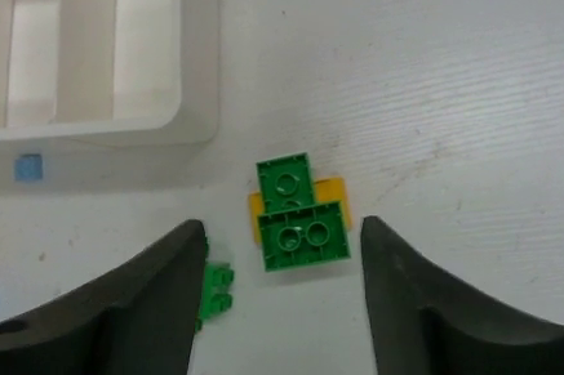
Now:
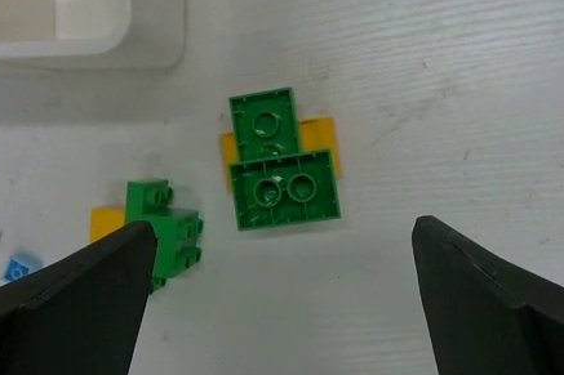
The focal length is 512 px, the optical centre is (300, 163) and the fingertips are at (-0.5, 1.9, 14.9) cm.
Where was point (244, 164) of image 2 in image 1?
[269, 215]
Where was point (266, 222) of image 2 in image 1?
[288, 264]
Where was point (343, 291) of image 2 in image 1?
[357, 331]
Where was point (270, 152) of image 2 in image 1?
[290, 206]
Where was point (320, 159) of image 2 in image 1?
[332, 209]
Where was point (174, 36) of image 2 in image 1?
[211, 115]
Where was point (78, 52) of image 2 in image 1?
[140, 127]
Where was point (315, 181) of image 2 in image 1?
[328, 228]
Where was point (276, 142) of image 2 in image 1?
[295, 198]
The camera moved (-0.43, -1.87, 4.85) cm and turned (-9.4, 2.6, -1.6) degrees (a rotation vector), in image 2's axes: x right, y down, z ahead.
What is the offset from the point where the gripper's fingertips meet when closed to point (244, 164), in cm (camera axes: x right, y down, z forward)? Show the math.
In image 1: (269, 215)
Lens distortion: small
Corrected for the turn = (269, 215) rotated by (9.4, -2.6, 1.6) degrees = (245, 130)
Shift in y = 130 − 164 = -34 px
Pixels from centre = 130 − 163 = -33 px
Depth = (focal length × move down − pixels from centre × move ahead) ÷ shift = (512 × (-1.87) − (-33) × 4.85) ÷ (-34) = (-957.44 − (-160.05)) ÷ (-34) = -797.39 ÷ (-34) = 23.5 cm
Right of the camera = (x − centre x) × depth ÷ focal length = (244 − 300) × 23.5 ÷ 512 = -2.6 cm
Down from the camera = (y − centre y) × depth ÷ focal length = (164 − 163) × 23.5 ÷ 512 = 0.0 cm
From the fingertips = (right, down, depth) − fingertips = (-2.6, 0.0, 23.5) − (-0.5, 1.9, 14.9) = (-2.1, -1.9, 8.6) cm
Between the fingers? no
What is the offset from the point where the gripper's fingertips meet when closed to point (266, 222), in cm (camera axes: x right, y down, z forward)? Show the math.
In image 1: (288, 264)
Lens distortion: small
Corrected for the turn = (288, 264) rotated by (9.4, -2.6, 1.6) degrees = (263, 178)
Shift in y = 178 − 222 = -44 px
Pixels from centre = 178 − 163 = 15 px
Depth = (focal length × move down − pixels from centre × move ahead) ÷ shift = (512 × (-1.87) − 15 × 4.85) ÷ (-44) = (-957.44 − 72.75) ÷ (-44) = -1030.19 ÷ (-44) = 23.4 cm
Right of the camera = (x − centre x) × depth ÷ focal length = (266 − 300) × 23.4 ÷ 512 = -1.6 cm
Down from the camera = (y − centre y) × depth ÷ focal length = (222 − 163) × 23.4 ÷ 512 = 2.7 cm
From the fingertips = (right, down, depth) − fingertips = (-1.6, 2.7, 23.4) − (-0.5, 1.9, 14.9) = (-1.1, 0.8, 8.5) cm
Between the fingers? no
